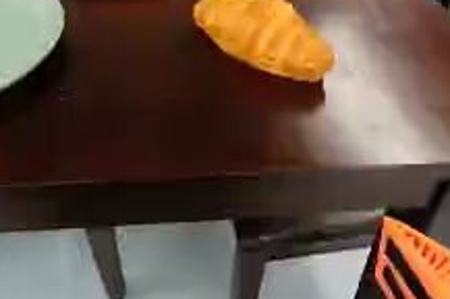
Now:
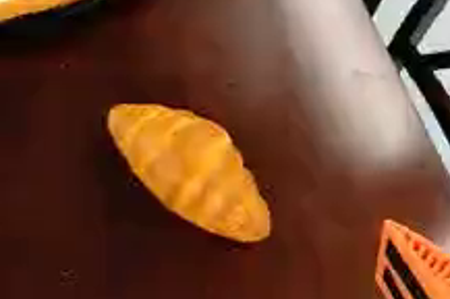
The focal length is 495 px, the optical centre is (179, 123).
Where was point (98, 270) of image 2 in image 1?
[195, 99]
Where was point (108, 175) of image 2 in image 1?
[195, 51]
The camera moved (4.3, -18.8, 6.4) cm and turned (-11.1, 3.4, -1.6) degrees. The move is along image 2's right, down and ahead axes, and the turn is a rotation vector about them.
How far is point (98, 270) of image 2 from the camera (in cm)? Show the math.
In image 1: (195, 99)
Lens distortion: small
Without the rotation = (195, 99) rotated by (11.1, -3.4, 1.6) degrees = (168, 1)
Shift in y = 1 − 270 = -269 px
Pixels from centre = 1 − 123 = -122 px
Depth = (focal length × move down − pixels from centre × move ahead) / shift = (495 × (-18.8) − (-122) × 6.4) / (-269) = (-9306 − (-780.8)) / (-269) = -8525.2 / (-269) = 31.7 cm
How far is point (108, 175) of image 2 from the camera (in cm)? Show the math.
In image 1: (195, 51)
Lens distortion: small
Without the rotation = (195, 51) rotated by (11.1, -3.4, 1.6) degrees = (169, -51)
Shift in y = -51 − 175 = -226 px
Pixels from centre = -51 − 123 = -174 px
Depth = (focal length × move down − pixels from centre × move ahead) / shift = (495 × (-18.8) − (-174) × 6.4) / (-226) = (-9306 − (-1113.6)) / (-226) = -8192.4 / (-226) = 36.2 cm
